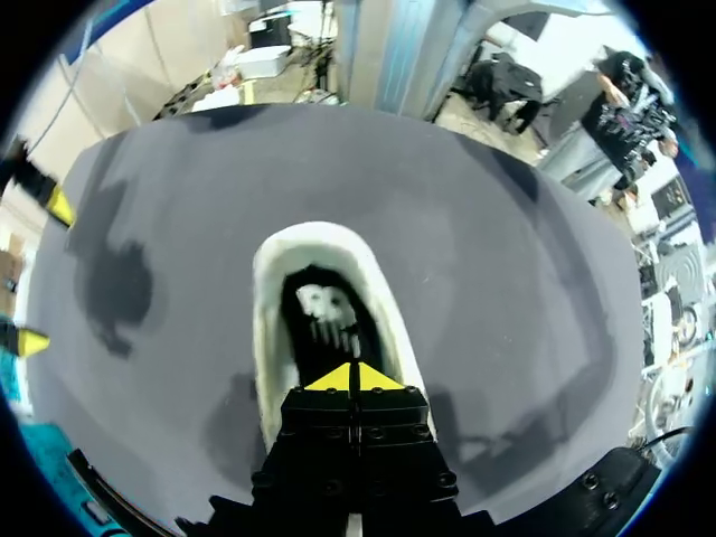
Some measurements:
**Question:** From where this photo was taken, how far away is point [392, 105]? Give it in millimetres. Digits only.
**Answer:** 504

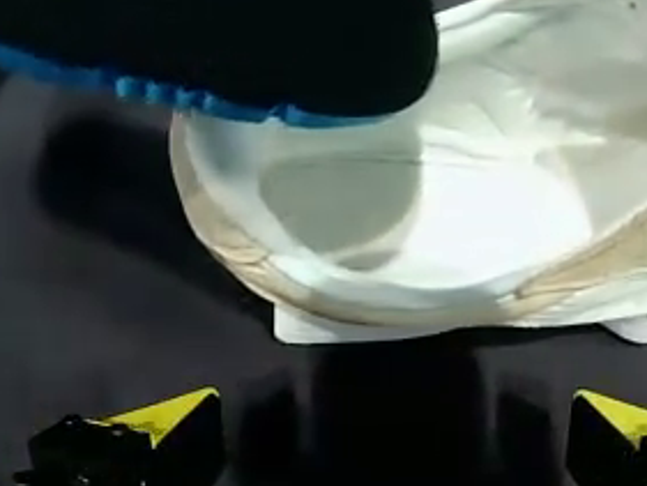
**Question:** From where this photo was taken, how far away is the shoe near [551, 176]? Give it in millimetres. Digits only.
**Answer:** 173

